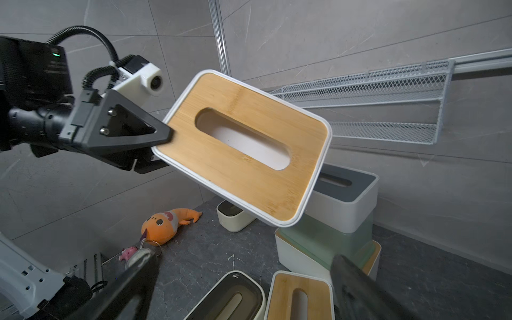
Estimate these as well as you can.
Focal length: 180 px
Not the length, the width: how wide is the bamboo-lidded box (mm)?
121 millimetres
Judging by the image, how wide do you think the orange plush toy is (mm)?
83 millimetres
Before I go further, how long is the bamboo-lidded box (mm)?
174 millimetres
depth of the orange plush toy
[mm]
619 millimetres
